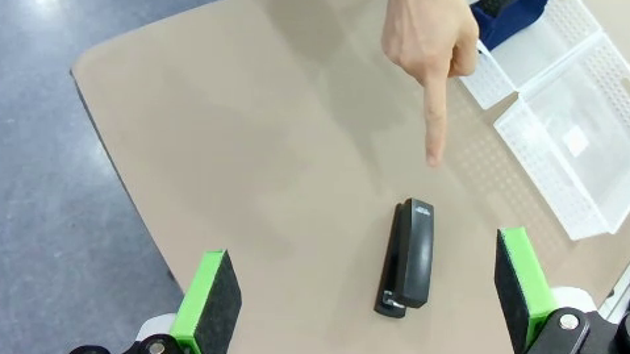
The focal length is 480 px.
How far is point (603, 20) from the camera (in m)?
0.827
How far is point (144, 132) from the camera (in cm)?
46.0
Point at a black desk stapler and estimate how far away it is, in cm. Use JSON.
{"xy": [405, 274], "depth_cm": 42.2}
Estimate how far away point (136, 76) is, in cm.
48.5
